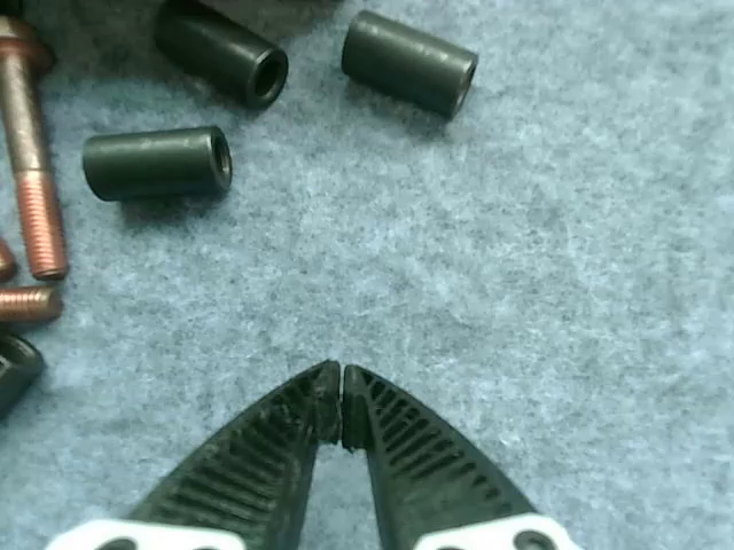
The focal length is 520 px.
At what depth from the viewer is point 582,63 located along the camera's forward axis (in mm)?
150

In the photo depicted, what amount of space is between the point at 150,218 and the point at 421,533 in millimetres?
114

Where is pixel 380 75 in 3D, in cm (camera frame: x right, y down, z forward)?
(0.0, -5.5, 14.1)

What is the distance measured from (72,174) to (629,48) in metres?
0.17

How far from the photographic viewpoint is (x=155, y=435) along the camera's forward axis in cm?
13.7

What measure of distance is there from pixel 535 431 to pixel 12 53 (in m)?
0.18

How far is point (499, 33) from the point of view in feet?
0.50

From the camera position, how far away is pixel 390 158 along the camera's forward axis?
147mm

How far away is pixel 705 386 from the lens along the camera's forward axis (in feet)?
0.44

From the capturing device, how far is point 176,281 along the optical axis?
0.472ft

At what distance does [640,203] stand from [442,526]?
106mm

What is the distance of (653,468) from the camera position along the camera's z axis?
0.430ft

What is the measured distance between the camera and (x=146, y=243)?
0.15 m

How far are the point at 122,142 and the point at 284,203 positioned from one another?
1.74 inches

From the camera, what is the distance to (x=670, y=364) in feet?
0.44

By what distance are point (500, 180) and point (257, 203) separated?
0.07m

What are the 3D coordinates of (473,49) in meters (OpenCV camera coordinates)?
(0.027, -0.066, 0.152)

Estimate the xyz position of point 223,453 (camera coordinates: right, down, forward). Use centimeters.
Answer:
(-2.8, 3.1, 9.2)
